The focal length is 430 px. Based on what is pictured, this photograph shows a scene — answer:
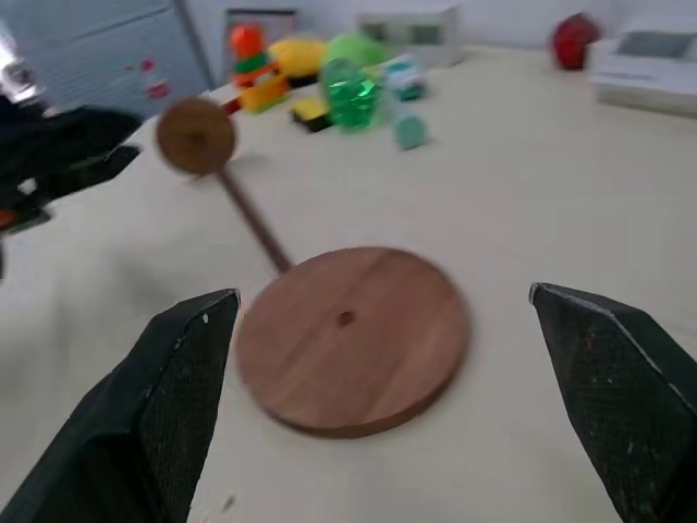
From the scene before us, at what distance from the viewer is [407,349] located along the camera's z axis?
237 millimetres

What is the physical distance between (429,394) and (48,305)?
1.064ft

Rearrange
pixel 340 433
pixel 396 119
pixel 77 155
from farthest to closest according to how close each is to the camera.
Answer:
1. pixel 396 119
2. pixel 77 155
3. pixel 340 433

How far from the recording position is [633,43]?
0.402 m

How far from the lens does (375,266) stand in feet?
0.971

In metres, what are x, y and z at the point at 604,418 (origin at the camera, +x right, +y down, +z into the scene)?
(0.045, 0.027, 0.073)

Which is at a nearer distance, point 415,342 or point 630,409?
point 630,409

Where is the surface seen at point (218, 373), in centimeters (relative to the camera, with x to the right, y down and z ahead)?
(-2.5, 2.3, 8.8)

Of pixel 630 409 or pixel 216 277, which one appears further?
pixel 216 277

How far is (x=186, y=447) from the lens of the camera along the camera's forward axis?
7.0 cm

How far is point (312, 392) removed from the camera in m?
0.228

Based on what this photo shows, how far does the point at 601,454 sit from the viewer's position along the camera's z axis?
0.074 m

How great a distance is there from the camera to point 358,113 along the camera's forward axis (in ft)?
1.637

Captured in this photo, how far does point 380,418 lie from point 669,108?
0.385m

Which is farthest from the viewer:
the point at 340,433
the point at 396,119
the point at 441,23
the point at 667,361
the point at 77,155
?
the point at 441,23

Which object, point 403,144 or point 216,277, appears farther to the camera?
point 403,144

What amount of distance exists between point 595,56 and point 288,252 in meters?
0.381

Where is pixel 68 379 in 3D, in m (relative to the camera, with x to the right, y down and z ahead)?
(-0.183, 0.079, 0.283)

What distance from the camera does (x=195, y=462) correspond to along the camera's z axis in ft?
0.242

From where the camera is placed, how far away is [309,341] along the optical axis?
0.836ft

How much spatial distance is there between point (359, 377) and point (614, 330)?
170 millimetres

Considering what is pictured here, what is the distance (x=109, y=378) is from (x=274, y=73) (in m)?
0.657

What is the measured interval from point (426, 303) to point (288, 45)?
1.902ft
